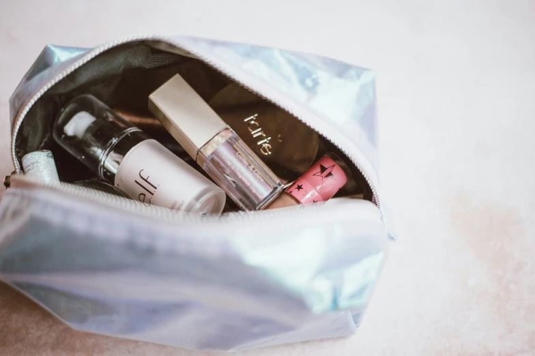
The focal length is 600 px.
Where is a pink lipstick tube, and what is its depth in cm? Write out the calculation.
Pixel: (315, 183)
Edges: (267, 208), (344, 165)
Size in the image = √((344 - 267)² + (208 - 165)²) = 88 px
Physical size ≈ 4.2 cm
Distance = focal length · physical size / size in the image = 600 · 4.2 / 88 = 28.6 cm
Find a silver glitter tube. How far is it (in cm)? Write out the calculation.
Pixel: (41, 166)
Edges: (24, 155), (59, 178)
Size in the image = √((59 - 24)² + (178 - 155)²) = 42 px
Physical size ≈ 1.9 cm
Distance = focal length · physical size / size in the image = 600 · 1.9 / 42 = 27.1 cm
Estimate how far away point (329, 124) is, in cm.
26.7
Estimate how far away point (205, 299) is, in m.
0.26
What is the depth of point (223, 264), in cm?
24.2
